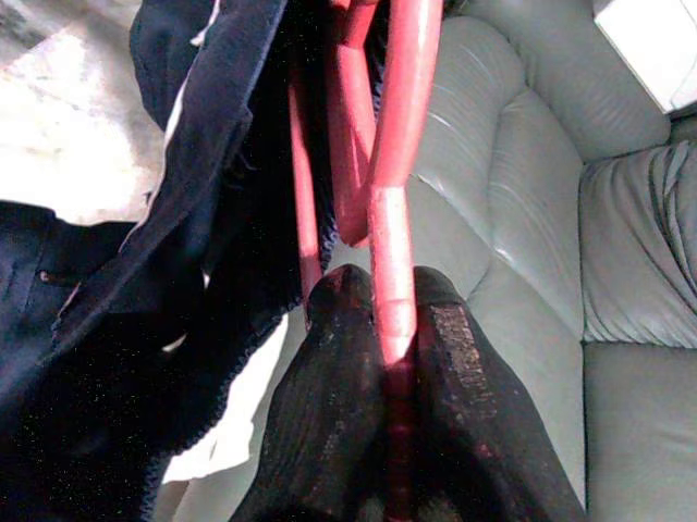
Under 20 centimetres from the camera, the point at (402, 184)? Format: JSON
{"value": true}

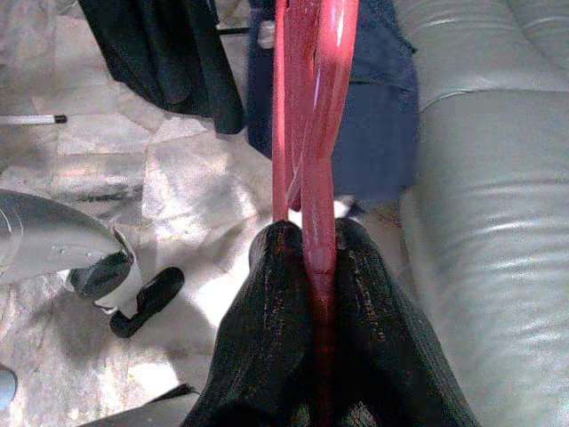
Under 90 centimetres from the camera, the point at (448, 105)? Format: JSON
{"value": true}

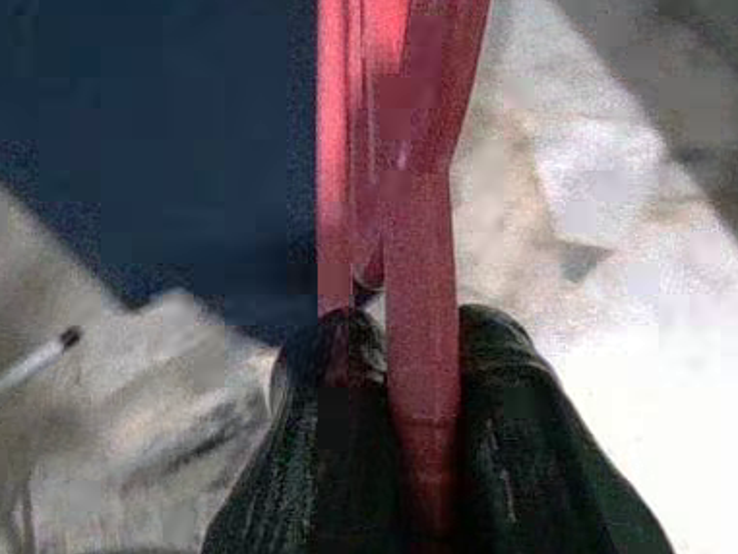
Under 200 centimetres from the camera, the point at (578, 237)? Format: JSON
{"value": true}

